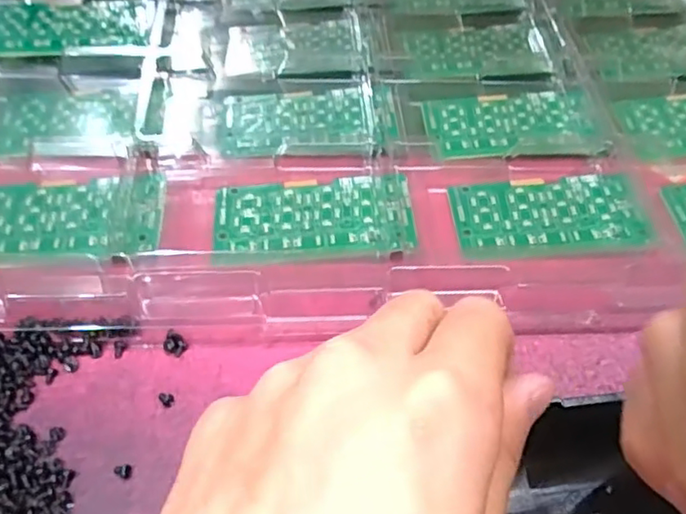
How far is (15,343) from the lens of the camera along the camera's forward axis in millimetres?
249

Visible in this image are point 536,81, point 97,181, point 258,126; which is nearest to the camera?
point 97,181

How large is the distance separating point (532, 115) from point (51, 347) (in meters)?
0.272

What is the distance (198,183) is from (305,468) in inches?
8.33

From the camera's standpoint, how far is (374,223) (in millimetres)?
294

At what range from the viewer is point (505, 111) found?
0.354 metres

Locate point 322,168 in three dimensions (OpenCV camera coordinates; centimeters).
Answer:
(-1.0, -4.5, 31.7)

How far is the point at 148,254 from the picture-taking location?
0.900 ft

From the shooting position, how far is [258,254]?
28.5 centimetres

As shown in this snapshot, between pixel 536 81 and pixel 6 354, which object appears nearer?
pixel 6 354

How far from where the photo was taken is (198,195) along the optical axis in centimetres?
30.6

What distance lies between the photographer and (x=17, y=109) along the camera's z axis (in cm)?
33.2

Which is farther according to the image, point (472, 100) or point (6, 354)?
point (472, 100)

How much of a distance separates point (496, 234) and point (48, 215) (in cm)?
21.1

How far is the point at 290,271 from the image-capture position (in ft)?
0.921

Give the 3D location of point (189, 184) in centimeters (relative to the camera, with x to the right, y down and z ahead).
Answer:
(-7.6, -3.6, 30.7)

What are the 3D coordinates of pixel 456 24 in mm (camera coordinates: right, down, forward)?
(74, -152, 409)

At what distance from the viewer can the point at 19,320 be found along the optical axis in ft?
0.823

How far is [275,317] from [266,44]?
0.190m

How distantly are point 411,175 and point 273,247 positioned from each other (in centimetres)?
7.9

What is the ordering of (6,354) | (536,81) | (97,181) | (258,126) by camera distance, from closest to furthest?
(6,354) < (97,181) < (258,126) < (536,81)

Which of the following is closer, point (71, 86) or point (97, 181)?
point (97, 181)

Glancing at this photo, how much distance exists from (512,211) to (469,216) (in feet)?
0.071
